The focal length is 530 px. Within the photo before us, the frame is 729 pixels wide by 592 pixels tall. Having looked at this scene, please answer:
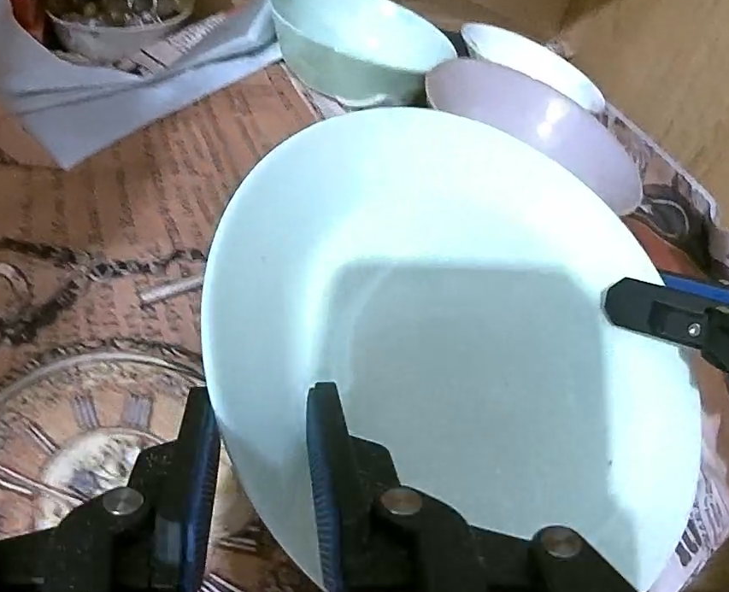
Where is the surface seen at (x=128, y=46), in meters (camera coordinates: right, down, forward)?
(-0.146, -0.160, 0.283)

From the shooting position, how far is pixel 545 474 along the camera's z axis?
0.516 ft

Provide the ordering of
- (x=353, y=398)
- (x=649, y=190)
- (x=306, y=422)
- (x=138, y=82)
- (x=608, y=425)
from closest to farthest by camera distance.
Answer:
1. (x=306, y=422)
2. (x=353, y=398)
3. (x=608, y=425)
4. (x=138, y=82)
5. (x=649, y=190)

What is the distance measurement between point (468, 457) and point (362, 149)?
0.361ft

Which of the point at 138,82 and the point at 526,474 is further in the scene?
the point at 138,82

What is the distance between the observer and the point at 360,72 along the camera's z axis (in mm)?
314

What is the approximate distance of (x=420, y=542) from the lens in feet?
0.241

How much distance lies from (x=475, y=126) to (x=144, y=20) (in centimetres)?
22.5

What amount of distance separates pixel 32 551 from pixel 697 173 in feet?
1.675

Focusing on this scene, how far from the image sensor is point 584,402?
6.97 inches

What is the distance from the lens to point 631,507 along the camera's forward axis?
15.1 centimetres

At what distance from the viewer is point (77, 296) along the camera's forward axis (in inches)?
7.52

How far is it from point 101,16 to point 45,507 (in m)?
0.290

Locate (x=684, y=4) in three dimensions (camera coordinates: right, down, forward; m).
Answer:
(0.312, -0.254, 0.363)

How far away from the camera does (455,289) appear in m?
0.184

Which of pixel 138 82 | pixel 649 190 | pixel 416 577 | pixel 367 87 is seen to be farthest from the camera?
pixel 649 190

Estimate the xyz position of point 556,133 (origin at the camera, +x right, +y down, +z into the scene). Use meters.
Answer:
(0.148, -0.117, 0.363)

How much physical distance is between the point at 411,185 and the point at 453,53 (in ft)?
0.733

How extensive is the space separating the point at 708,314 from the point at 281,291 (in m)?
0.144

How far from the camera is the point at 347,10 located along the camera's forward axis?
0.389m

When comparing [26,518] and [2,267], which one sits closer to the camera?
[26,518]

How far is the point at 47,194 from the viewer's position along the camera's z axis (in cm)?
21.8

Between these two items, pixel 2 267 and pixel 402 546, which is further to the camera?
pixel 2 267
